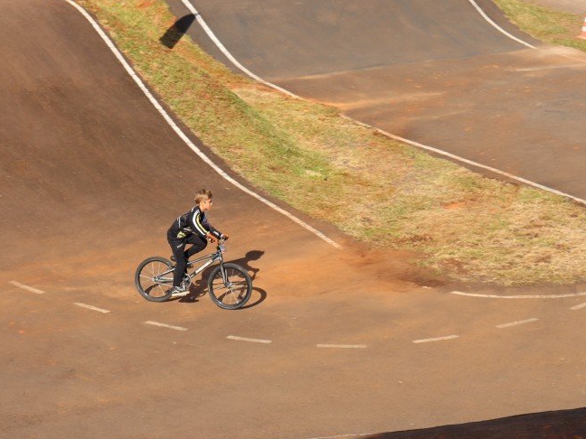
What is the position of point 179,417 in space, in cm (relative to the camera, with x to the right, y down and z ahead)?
(-143, 250, 1115)

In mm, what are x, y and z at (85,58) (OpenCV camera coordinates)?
(-5816, -4525, 24930)

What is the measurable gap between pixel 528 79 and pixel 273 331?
18.3 meters

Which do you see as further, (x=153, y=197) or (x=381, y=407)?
(x=153, y=197)

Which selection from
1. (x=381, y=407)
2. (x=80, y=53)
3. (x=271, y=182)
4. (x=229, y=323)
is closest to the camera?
(x=381, y=407)

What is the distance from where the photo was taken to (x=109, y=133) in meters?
21.7

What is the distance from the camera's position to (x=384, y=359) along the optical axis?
41.7 ft

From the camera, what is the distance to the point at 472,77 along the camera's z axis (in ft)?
95.9

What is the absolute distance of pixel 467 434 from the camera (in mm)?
8702

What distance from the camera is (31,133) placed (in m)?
21.1

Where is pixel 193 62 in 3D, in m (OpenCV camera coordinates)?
(-3.32, -5.22, 29.48)

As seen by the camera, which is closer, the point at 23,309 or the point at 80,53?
the point at 23,309

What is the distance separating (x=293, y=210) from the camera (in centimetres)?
1907

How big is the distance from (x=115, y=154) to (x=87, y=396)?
9.97m

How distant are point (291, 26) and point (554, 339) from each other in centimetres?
2209

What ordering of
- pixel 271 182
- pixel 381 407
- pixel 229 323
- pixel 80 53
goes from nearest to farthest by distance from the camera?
pixel 381 407, pixel 229 323, pixel 271 182, pixel 80 53

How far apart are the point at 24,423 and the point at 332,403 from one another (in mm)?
3859

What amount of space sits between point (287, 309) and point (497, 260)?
13.9 feet

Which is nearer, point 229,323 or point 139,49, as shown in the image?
point 229,323

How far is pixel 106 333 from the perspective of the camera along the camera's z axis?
1363 centimetres

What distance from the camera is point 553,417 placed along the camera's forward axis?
8.99 m

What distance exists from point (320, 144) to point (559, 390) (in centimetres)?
1281

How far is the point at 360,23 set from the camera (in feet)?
109
